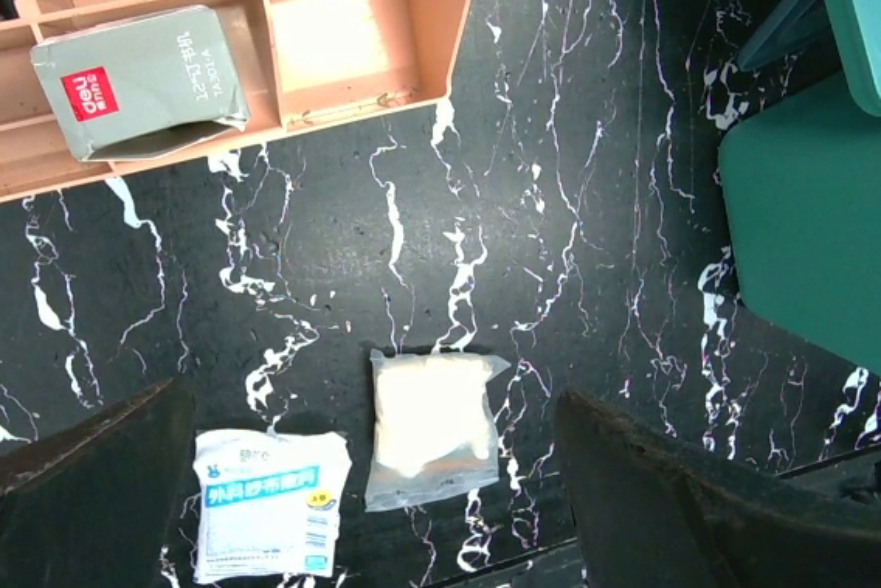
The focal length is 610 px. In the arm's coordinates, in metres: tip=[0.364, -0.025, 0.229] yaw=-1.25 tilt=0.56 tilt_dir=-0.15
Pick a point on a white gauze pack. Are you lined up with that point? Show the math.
White gauze pack: pixel (272, 486)
Spot straight below the gripper: (274, 209)
Offset right in the picture ≈ -0.015 m
Offset up in the picture ≈ -0.170 m
Picture right, in the arm's axes = (cos(yaw), sin(yaw)) = (cos(-1.25), sin(-1.25)) = (0.315, -0.949)
Picture up, in the arm's axes = (-sin(yaw), cos(yaw)) = (0.949, 0.315)
Move = offset right · picture right + offset up · picture up = -0.015 · (0.315, -0.949) + (-0.170) · (0.949, 0.315) = (-0.166, -0.039) m
New position = tip + move = (0.364, -0.025) + (-0.166, -0.039) = (0.198, -0.064) m
Length of the move = √((-0.166)² + (-0.039)²) = 0.171 m
Lined up (within 0.02 m)? 0.171 ≥ 0.02, so no
